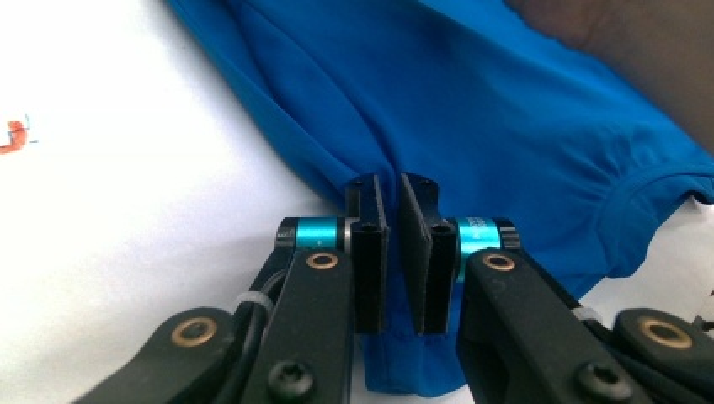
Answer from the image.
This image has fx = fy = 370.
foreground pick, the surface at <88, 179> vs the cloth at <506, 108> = The surface at <88, 179>.
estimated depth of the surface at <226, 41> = 11 cm.
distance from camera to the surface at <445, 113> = 15 cm.
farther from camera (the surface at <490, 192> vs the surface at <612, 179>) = The surface at <612, 179>.
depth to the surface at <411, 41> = 16 cm.
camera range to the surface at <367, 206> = 9 cm.
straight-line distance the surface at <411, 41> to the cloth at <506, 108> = 5 cm.
